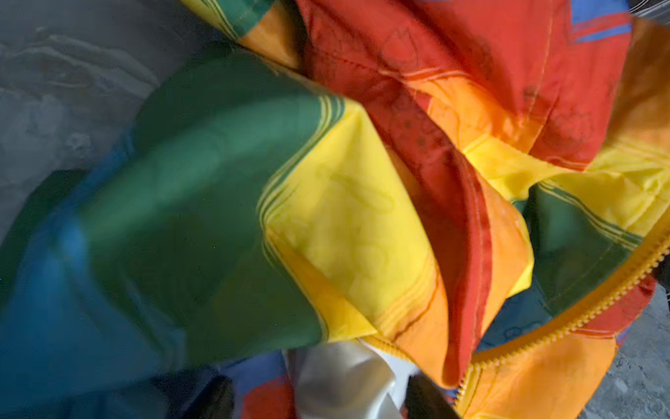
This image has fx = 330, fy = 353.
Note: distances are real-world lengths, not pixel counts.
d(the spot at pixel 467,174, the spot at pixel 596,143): 3 in.
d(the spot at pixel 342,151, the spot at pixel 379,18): 2 in.
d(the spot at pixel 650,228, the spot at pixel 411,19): 5 in.
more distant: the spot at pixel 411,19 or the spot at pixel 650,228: The spot at pixel 650,228.
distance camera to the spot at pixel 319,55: 5 in.
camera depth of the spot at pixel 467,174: 4 in.
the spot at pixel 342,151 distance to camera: 4 in.
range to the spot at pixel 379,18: 4 in.
